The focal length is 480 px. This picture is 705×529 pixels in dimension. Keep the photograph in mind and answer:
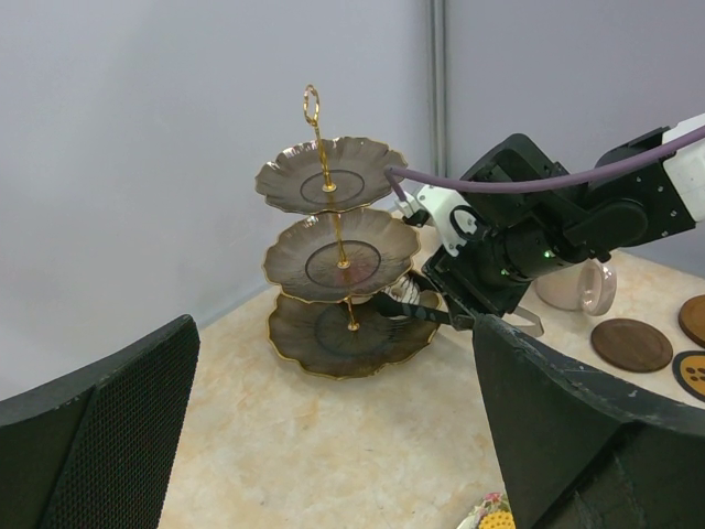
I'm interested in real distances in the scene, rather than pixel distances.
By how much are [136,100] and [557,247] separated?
521 millimetres

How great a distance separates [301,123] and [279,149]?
2.22 inches

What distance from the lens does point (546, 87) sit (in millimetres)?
794

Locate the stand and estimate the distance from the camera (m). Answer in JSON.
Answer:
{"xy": [334, 254], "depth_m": 0.645}

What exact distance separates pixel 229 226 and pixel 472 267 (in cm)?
41.8

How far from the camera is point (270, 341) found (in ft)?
2.131

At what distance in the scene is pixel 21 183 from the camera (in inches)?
21.24

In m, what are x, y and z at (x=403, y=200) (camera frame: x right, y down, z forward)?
(0.052, -0.067, 0.495)

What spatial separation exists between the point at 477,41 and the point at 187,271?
0.634m

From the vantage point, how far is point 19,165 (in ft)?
1.741

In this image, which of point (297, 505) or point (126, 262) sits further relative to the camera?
point (126, 262)

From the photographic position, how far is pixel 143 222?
2.152 feet

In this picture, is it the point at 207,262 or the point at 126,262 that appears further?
the point at 207,262

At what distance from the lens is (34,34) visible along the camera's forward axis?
0.497 metres

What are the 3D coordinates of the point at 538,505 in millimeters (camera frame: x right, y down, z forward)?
(40, 52, 103)

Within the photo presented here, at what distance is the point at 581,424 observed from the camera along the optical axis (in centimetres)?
8.5

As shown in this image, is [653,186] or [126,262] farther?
[126,262]

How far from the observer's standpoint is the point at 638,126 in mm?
722
